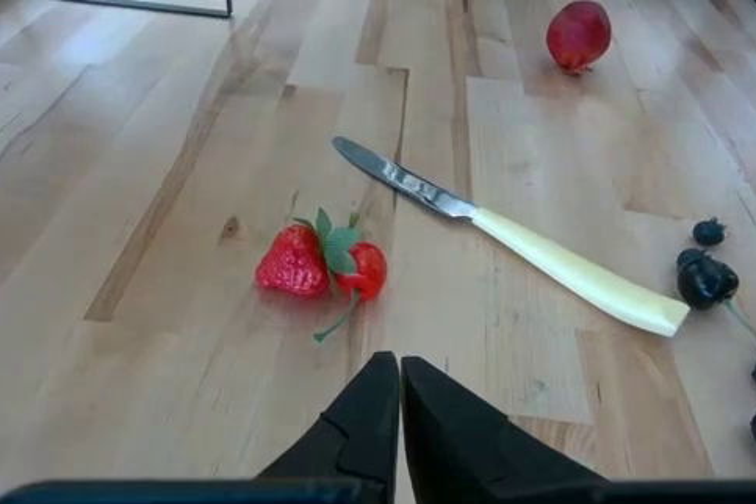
If the gripper and the small red fruit at (579, 33) were listed in the camera's left-to-right order, would the small red fruit at (579, 33) come last?
Answer:
Yes
Turn this picture upside down. Is the red strawberry at (291, 271) then on the left or right of the small red fruit at (579, 33)?
Answer:
Right
